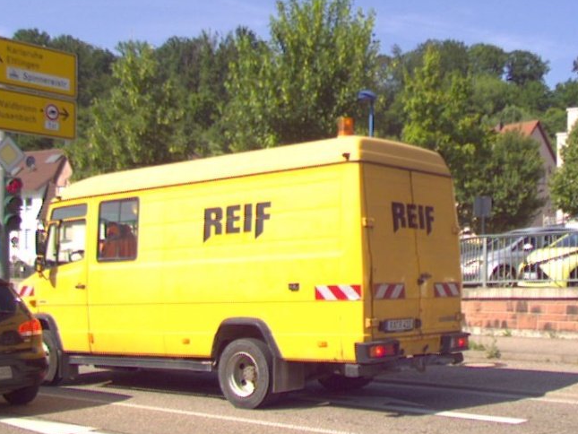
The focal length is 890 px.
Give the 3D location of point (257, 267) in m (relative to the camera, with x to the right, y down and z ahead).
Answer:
(-0.32, 0.52, 9.43)

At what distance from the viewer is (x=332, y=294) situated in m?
8.80

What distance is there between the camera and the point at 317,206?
906 centimetres

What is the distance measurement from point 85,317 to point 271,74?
11292mm

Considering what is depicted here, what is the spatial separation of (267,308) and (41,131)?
39.8 ft

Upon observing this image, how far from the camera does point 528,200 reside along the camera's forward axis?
165ft

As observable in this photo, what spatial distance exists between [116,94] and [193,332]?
24.2 metres

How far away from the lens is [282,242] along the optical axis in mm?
9294

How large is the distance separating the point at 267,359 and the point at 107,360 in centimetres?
265

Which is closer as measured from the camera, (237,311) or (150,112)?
(237,311)

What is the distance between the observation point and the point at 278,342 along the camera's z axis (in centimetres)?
919

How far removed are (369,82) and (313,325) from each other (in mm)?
13399

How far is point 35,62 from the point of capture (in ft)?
65.6

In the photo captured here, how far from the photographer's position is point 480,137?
27026mm

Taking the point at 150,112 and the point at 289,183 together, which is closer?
the point at 289,183

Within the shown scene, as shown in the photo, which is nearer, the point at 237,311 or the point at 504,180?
the point at 237,311

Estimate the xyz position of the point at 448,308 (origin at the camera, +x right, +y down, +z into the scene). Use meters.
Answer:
(1.75, 0.97, 9.73)

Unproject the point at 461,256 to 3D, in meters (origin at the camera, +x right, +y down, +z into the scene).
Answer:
(1.96, 0.43, 10.03)

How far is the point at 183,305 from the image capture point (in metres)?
10.2

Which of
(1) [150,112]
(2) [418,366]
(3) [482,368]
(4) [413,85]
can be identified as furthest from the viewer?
(1) [150,112]

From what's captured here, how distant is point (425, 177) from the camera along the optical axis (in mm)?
9681

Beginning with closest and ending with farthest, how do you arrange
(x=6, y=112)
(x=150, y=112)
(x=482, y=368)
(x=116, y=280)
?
(x=116, y=280) → (x=482, y=368) → (x=6, y=112) → (x=150, y=112)

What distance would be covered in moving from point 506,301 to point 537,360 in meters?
3.61
